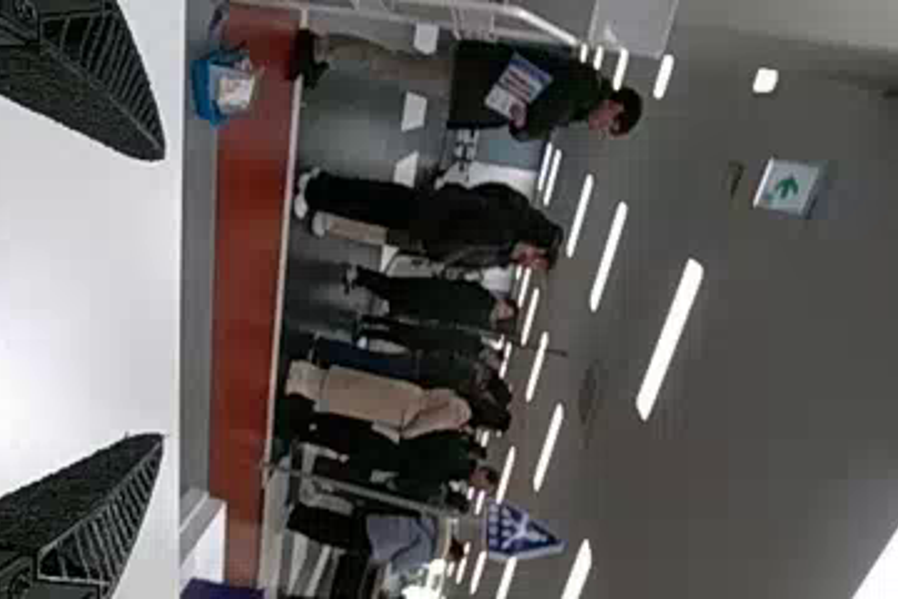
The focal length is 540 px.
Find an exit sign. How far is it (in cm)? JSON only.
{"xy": [789, 188], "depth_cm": 265.1}
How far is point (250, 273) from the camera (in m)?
2.928
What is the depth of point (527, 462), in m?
7.456
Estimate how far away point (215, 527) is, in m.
2.530
